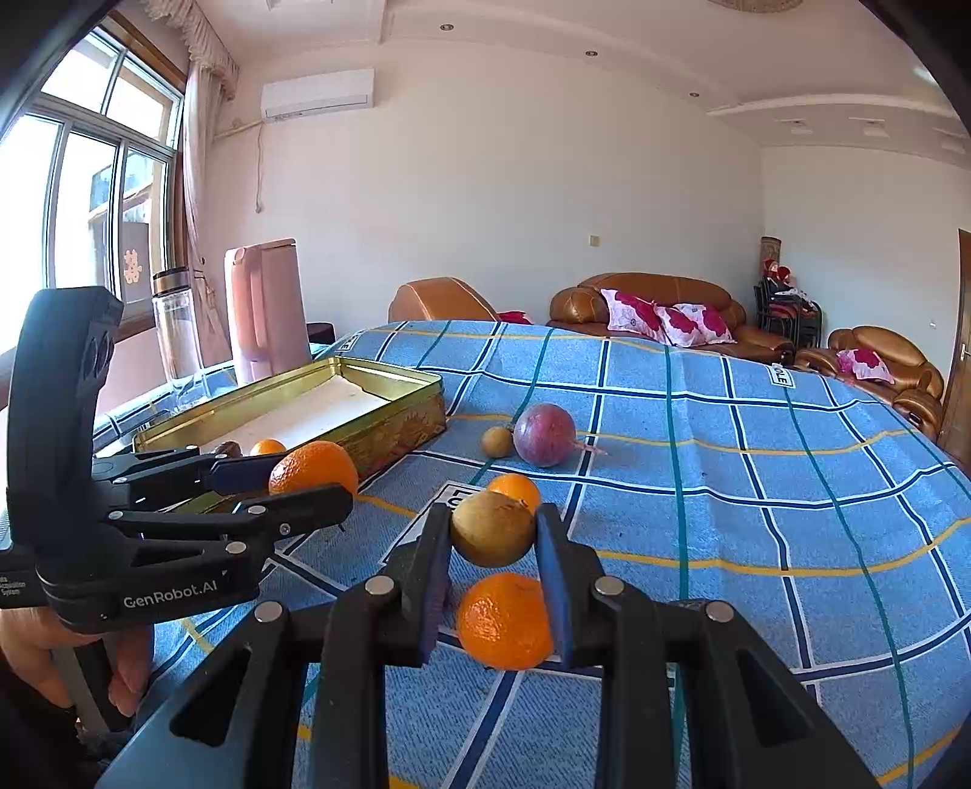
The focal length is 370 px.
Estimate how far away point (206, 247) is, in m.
1.74
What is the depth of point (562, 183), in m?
2.42
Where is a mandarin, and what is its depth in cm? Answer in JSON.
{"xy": [505, 620], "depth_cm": 13.0}
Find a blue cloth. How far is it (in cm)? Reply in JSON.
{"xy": [758, 485], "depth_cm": 24.7}
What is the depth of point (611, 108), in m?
2.21
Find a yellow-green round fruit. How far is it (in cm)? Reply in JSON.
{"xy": [491, 528], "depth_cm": 10.5}
